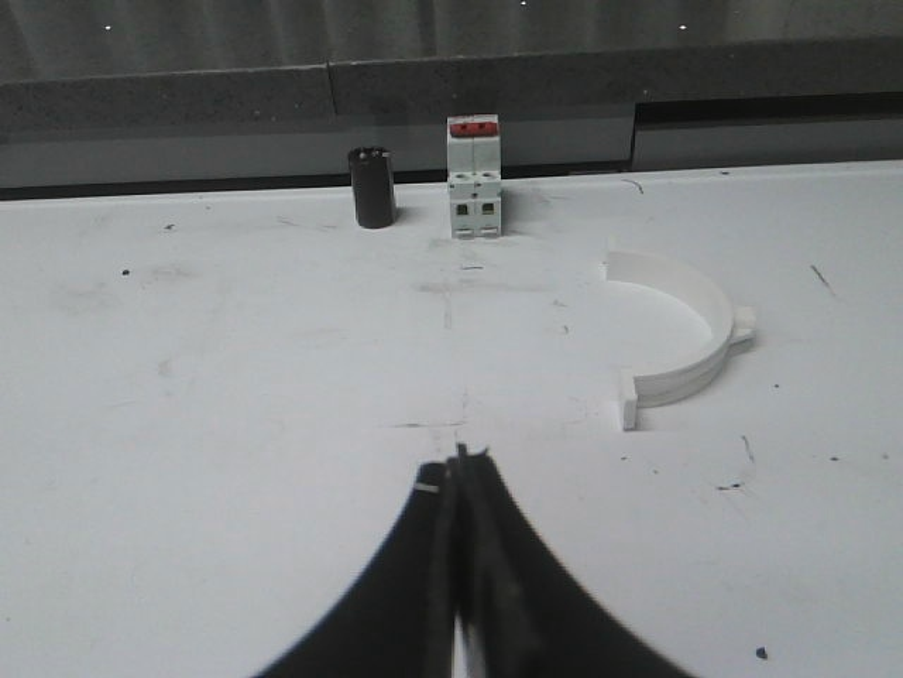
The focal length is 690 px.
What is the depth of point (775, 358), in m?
0.363
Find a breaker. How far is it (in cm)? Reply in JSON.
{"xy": [474, 144], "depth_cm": 45.6}
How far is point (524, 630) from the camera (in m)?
0.068
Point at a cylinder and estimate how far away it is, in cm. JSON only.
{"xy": [368, 163], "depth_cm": 47.6}
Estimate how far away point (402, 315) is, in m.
0.415
